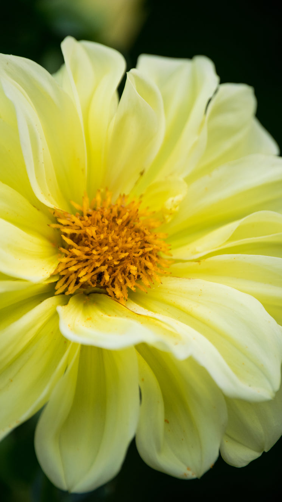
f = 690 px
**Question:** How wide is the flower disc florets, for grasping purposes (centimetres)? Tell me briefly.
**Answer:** Probably around 2.1 cm.

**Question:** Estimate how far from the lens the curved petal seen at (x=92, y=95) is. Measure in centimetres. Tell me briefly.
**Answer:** Estimated at 13.6 cm.

